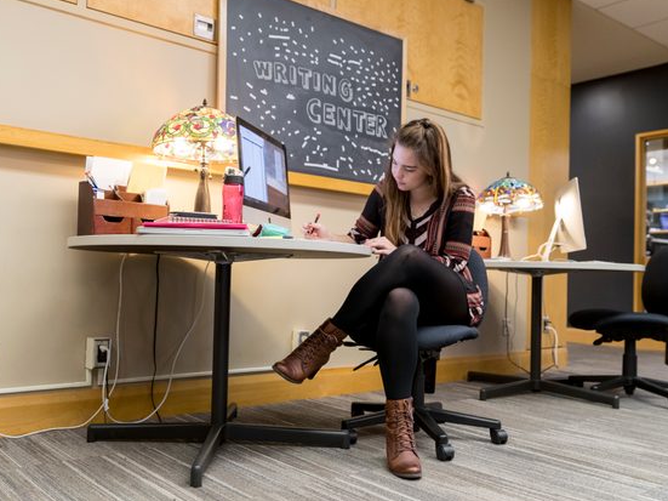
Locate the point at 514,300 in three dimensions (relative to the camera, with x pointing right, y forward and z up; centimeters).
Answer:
(121, 424, -33)

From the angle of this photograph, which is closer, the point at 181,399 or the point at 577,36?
the point at 181,399

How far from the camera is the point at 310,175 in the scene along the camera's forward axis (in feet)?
10.0

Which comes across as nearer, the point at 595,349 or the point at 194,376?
the point at 194,376

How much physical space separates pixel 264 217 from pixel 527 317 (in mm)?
2764

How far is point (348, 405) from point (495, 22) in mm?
2766

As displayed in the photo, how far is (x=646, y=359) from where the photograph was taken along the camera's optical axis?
519cm

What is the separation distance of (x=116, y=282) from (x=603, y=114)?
222 inches

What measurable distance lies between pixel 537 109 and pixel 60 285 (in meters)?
3.48

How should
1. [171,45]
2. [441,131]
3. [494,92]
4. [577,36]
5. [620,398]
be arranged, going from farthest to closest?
[577,36]
[494,92]
[620,398]
[171,45]
[441,131]

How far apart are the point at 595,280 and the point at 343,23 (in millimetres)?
4295

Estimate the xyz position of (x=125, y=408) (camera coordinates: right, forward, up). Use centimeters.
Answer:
(-82, 239, -62)

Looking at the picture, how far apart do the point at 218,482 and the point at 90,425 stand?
67cm

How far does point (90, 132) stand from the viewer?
2359 millimetres

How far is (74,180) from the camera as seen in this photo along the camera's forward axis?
2.33 metres

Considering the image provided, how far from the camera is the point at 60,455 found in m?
1.90

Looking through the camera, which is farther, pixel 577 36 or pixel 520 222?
pixel 577 36

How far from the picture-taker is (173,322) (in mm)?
2563

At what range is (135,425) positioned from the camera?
208 centimetres

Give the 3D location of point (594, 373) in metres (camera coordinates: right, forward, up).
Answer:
(1.76, 4.31, -0.83)

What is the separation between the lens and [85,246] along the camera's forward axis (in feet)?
6.13

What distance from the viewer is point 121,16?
2.43 metres

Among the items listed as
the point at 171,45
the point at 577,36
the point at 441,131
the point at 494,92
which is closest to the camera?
the point at 441,131
